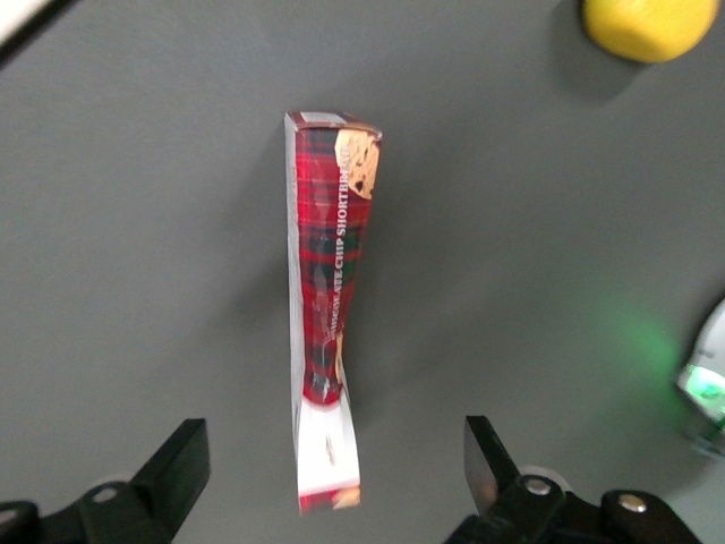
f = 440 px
Q1. How far are the point at 621,224 and the point at 47,308 from each other? Measure in cm.
A1. approx 46 cm

Q2. quick q: the point at 47,308 under 62 cm from the cam? Write 1 for yes and 0 for no.
A2. 1

Q3. Could you check which is nearer to the camera, the point at 64,489 or the point at 410,475?
A3. The point at 64,489 is closest.

Q4. Estimate how far the point at 326,104 lies from the point at 64,489 in the physical scene. Measure in cm.
A4. They're about 36 cm apart.

Q5. What depth would a depth sensor at the camera report for the point at 411,173? Measure in cm.
A5. Roughly 33 cm from the viewpoint.

Q6. Where along the depth axis is the point at 326,104, counting from the camera? Measure in cm.
A6. Roughly 29 cm from the viewpoint.

Q7. Can you tell how far the point at 621,224 is from the camera? Measure in cm.
A7. The depth is 39 cm.

